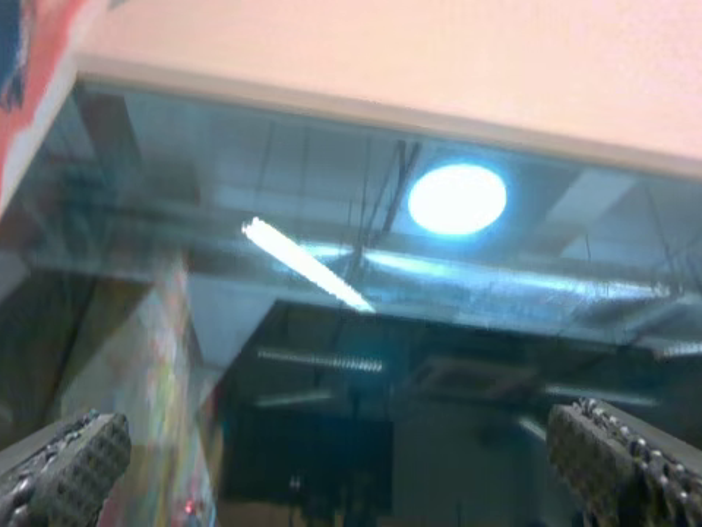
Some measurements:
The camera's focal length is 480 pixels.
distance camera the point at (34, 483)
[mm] The camera is 66 mm from the point at (34, 483).
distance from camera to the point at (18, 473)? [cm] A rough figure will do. 6 cm from the camera.
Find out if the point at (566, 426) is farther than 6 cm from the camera yes
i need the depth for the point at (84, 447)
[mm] The point at (84, 447) sits about 79 mm away.
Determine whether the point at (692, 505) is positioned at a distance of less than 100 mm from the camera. yes
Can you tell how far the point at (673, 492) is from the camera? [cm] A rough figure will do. Looks like 7 cm.
